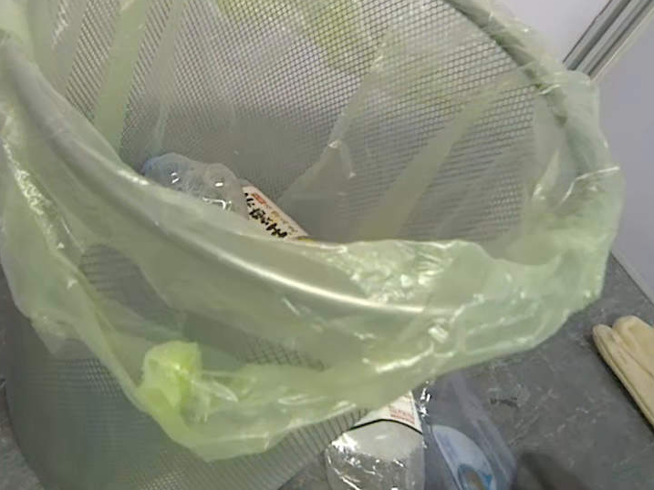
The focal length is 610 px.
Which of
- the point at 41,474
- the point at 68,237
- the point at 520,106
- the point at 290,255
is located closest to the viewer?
the point at 290,255

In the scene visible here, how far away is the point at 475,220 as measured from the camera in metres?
0.337

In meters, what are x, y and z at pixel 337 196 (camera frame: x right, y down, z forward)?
(0.003, -0.033, 0.429)

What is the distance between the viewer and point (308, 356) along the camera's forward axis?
0.649 ft

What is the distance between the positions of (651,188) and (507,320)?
0.737 metres

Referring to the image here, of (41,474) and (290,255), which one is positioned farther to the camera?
(41,474)

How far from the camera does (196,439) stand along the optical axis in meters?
0.215

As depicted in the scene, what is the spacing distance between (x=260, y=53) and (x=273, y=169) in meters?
0.086

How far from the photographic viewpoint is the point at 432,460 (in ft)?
1.699

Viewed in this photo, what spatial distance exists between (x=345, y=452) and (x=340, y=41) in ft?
0.844

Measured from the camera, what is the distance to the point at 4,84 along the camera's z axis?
7.22 inches

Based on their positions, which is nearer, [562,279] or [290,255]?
[290,255]

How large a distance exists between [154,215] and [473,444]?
425 millimetres

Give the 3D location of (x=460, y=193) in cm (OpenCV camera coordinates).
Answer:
(6.7, -2.9, 35.6)

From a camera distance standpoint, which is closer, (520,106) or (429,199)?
(520,106)

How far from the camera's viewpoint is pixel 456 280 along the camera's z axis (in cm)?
18.2

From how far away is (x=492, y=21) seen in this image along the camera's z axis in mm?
340

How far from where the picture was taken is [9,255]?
0.218 meters

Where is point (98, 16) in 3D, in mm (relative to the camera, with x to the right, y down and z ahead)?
(-124, -117, 308)

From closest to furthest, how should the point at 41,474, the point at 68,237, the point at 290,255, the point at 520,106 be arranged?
the point at 290,255
the point at 68,237
the point at 520,106
the point at 41,474

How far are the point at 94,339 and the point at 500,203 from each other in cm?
20.0

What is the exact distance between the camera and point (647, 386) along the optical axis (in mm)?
662

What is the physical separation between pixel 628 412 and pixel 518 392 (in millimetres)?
109
